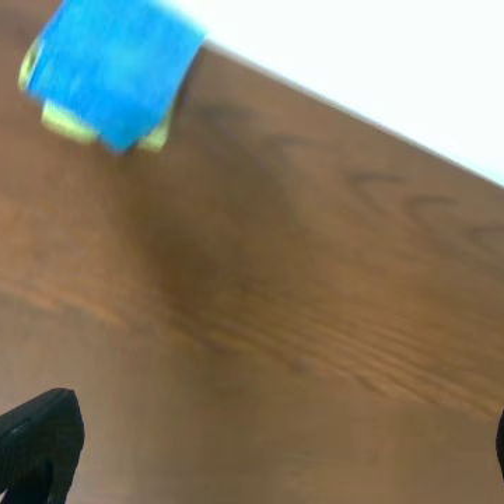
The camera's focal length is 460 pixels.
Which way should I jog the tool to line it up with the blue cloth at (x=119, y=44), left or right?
In this image, the blue cloth sits on the gripper's left.
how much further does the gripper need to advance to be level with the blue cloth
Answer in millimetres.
The axial distance from the jaws to the blue cloth is 399 millimetres.
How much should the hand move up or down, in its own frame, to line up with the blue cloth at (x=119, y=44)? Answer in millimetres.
The up/down offset of the blue cloth at (x=119, y=44) from the tool axis, in the end effector's frame, is 61 millimetres up.
